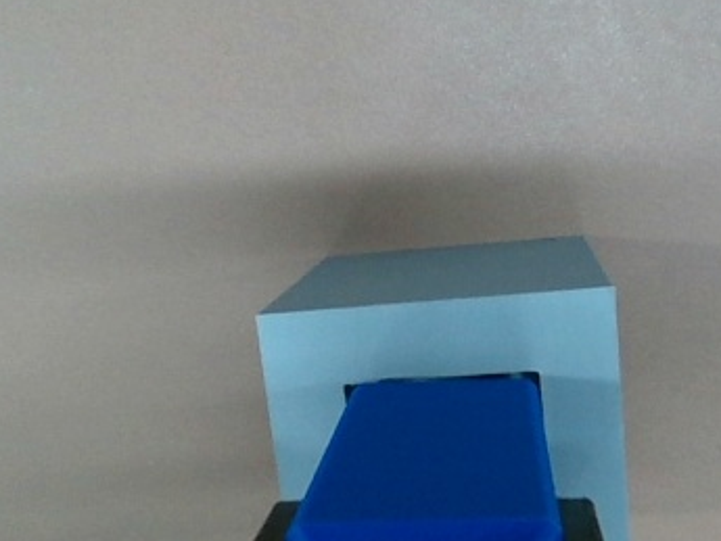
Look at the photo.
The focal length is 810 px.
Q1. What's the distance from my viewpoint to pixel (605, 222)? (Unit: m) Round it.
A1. 0.27 metres, roughly.

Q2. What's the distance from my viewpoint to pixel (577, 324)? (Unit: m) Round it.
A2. 0.20 metres, roughly.

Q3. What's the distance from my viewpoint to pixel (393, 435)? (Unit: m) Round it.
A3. 0.17 metres, roughly.

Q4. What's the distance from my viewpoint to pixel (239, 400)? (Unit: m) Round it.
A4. 0.30 metres, roughly.

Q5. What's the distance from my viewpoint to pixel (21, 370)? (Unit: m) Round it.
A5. 0.31 metres, roughly.

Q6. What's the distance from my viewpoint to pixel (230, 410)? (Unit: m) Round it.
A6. 0.30 metres, roughly.

